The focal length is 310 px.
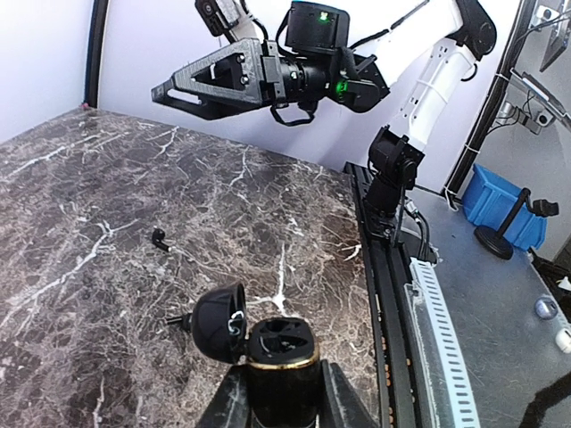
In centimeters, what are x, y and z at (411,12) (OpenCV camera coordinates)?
(19.1, -29.1, 34.2)

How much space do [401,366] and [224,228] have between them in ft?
0.909

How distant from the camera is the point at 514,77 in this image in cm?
57.0

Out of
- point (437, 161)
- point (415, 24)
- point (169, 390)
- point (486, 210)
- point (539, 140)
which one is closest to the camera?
point (169, 390)

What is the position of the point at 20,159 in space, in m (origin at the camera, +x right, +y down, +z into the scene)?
(-0.453, -0.099, 0.401)

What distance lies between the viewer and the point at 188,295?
298 millimetres

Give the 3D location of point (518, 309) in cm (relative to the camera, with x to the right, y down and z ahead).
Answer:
(42.2, 16.6, 40.4)

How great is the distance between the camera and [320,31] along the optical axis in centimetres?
29.7

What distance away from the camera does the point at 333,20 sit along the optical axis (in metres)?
0.293

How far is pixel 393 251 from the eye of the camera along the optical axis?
1.517 feet

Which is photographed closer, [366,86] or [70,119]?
[366,86]

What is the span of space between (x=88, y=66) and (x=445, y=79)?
836 millimetres

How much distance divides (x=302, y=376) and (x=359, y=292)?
1.020 feet

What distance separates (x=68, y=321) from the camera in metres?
0.225

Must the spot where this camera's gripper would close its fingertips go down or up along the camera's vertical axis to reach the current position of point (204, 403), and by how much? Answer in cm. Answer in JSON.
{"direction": "down", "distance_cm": 9.7}

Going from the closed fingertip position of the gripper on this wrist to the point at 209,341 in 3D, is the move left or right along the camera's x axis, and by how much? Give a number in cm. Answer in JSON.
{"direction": "left", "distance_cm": 2.4}

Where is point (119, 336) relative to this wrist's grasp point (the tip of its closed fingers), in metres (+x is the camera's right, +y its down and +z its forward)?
(-0.144, 0.054, 0.142)

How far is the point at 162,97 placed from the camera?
26.7 cm

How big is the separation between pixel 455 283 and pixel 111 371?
475 millimetres

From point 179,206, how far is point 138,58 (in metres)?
0.510

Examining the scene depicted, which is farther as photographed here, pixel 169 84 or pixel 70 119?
pixel 70 119

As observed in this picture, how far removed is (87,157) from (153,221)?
0.726ft

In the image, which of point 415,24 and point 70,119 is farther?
point 70,119

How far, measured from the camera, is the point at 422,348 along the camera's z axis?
11.90 inches

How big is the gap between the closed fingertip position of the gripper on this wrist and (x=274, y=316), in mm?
220

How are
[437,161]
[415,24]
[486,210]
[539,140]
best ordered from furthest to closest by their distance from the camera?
[539,140] > [437,161] > [486,210] > [415,24]

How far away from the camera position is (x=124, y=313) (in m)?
0.256
